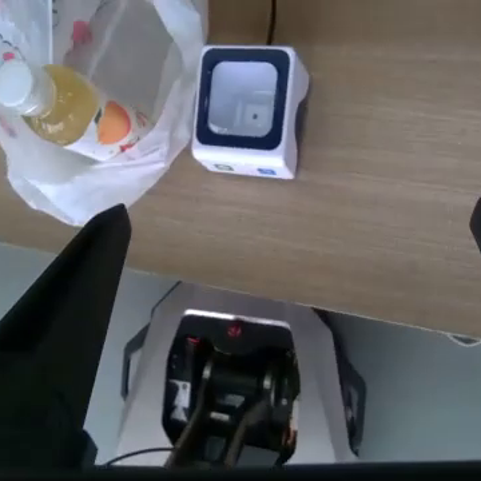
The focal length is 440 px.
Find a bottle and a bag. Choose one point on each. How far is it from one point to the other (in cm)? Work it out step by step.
Bottle: at (76, 119), depth ≈ 36.8 cm
Bag: at (127, 42), depth ≈ 49.1 cm
Offset across the image ≈ 12.1 cm
Depth offset = 49.1 - 36.8 = 12.3 cm
Straight-line distance = √(offset across the image² + depth offset²) = √(12.1² + 12.3²) = 17.3 cm
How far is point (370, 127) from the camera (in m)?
0.426
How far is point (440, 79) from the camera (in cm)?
41.3
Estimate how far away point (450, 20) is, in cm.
41.4
